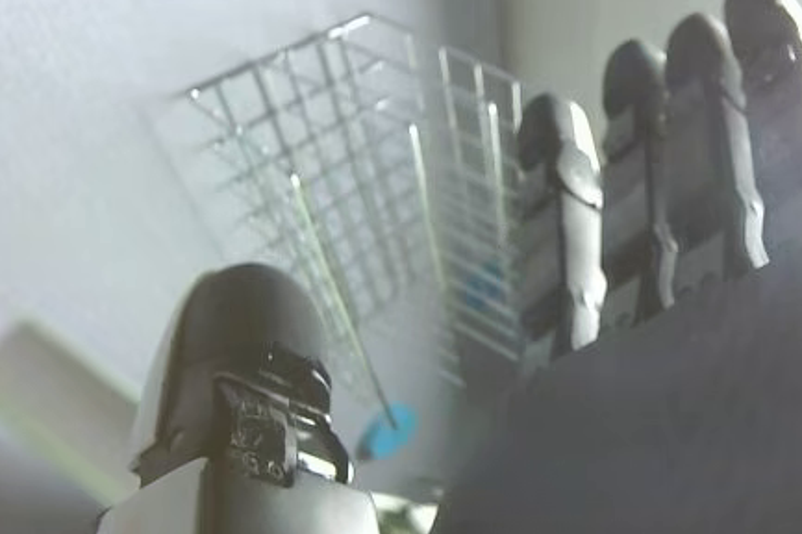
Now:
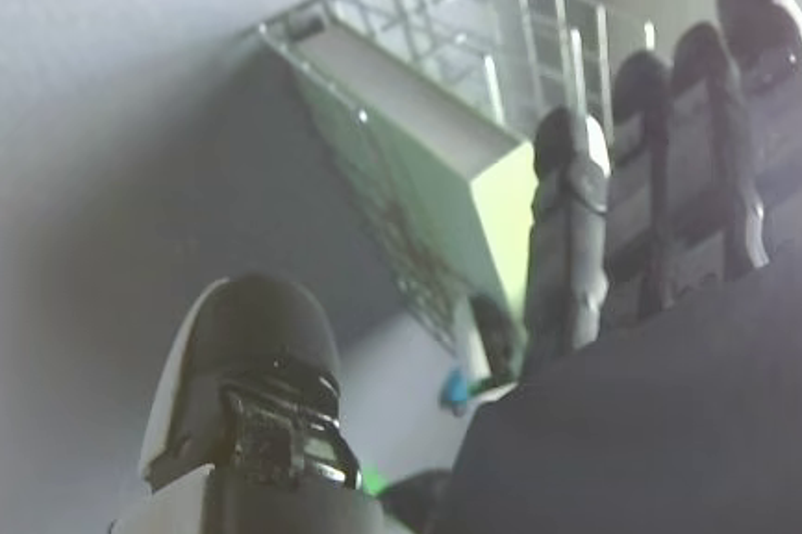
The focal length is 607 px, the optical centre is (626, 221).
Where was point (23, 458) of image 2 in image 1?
out of view
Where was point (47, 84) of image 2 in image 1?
out of view
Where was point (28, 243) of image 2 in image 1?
out of view
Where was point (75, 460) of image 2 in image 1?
out of view
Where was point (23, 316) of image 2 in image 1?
out of view
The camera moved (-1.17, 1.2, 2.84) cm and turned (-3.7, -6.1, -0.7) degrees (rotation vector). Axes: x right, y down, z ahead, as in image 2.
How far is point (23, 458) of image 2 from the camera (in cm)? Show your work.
Same point in image 1: out of view, so can't triangulate
Estimated depth ≈ 32.9 cm
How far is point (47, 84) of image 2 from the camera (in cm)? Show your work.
Same point in image 1: out of view, so can't triangulate
Estimated depth ≈ 25.9 cm
